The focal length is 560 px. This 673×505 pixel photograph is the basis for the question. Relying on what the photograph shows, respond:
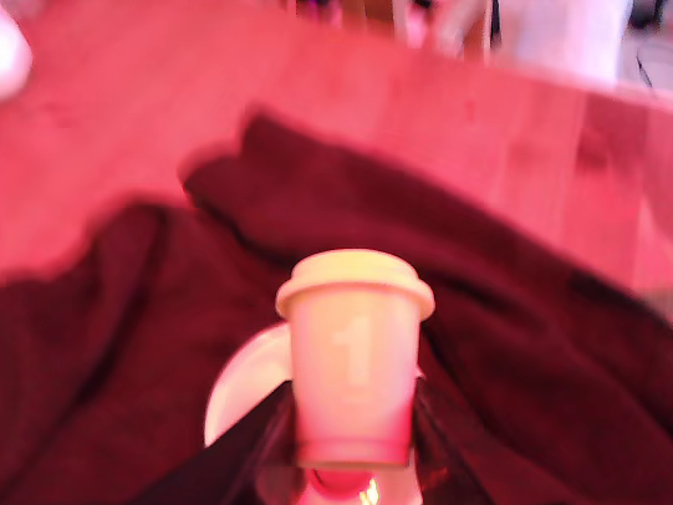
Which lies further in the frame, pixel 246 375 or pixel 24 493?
pixel 24 493

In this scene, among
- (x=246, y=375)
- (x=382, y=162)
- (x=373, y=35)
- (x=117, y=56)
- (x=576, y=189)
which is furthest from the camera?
(x=373, y=35)

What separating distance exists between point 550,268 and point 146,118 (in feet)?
0.945

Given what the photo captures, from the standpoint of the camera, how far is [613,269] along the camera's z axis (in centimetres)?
34.8

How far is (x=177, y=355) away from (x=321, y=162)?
14.5 centimetres

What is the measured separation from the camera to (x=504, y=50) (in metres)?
1.580

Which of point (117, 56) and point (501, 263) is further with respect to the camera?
point (117, 56)

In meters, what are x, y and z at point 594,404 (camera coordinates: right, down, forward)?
(0.124, 0.074, 0.271)

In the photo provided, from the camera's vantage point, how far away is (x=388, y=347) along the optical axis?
11.9 centimetres

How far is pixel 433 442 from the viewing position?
0.100 meters

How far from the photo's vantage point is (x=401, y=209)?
33.9cm

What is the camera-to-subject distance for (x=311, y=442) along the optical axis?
112 mm

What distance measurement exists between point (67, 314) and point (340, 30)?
1.100 feet

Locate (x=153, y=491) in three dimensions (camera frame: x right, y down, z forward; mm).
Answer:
(-27, 35, 81)

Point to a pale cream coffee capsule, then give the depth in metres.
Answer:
(353, 348), 0.116 metres

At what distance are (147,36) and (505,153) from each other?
11.68 inches

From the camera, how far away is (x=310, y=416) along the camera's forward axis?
0.114 metres

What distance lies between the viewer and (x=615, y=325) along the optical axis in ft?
1.009
